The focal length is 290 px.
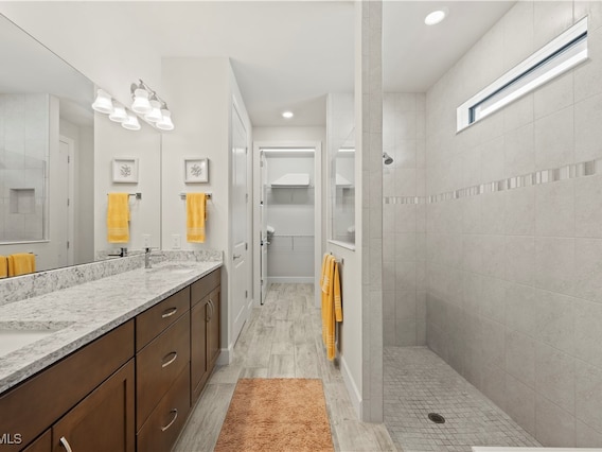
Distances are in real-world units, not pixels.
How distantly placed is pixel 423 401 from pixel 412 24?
2636mm

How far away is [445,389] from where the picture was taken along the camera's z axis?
2.18 meters

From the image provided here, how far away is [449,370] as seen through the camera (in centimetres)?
248

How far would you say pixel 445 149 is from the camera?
2668 mm

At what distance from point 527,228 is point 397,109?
1751mm

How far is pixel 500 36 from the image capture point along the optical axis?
6.72 ft

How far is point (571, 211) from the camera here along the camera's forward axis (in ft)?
4.93

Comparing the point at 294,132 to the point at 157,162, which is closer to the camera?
the point at 157,162

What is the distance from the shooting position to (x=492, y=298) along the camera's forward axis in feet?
6.84

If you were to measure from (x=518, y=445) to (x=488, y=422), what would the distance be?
18cm

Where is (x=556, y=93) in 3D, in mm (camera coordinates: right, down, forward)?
(1333, -690, 1582)

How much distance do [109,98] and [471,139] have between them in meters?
2.62

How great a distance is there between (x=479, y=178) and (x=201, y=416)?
98.8 inches

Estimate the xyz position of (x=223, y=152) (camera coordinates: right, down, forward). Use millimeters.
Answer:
(-675, -633, 2465)

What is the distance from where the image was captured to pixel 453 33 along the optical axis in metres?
2.21

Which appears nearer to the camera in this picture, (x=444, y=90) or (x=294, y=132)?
(x=444, y=90)

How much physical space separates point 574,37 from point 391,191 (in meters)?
1.62

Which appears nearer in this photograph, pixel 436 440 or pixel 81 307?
pixel 81 307

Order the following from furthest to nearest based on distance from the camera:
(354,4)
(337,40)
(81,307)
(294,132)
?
(294,132)
(337,40)
(354,4)
(81,307)

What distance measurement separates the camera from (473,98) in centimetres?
236

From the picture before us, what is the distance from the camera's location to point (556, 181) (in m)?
1.59

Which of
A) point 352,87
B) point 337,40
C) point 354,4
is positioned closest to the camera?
point 354,4

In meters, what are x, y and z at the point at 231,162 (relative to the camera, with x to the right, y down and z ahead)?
(-0.62, -0.56, 2.56)
